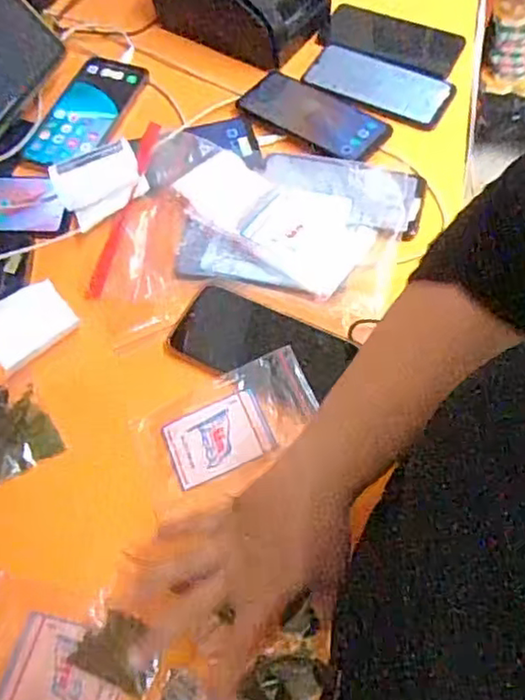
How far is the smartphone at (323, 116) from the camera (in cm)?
70.9
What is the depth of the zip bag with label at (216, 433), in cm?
54.7
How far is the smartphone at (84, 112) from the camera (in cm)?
72.6
